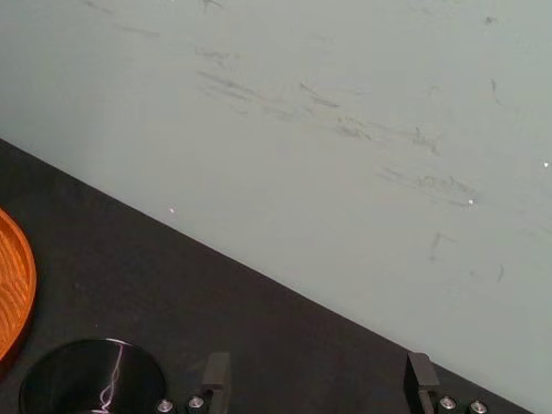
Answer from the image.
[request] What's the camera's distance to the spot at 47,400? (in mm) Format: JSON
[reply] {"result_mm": 227}
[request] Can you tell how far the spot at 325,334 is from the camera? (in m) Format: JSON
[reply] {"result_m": 0.395}
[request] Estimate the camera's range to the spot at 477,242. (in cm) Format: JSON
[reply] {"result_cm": 37.8}
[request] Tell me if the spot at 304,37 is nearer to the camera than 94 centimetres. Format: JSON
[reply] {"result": true}
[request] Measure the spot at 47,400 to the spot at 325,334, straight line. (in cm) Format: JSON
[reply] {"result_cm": 23.6}
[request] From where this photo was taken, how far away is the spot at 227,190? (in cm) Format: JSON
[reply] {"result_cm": 45.2}
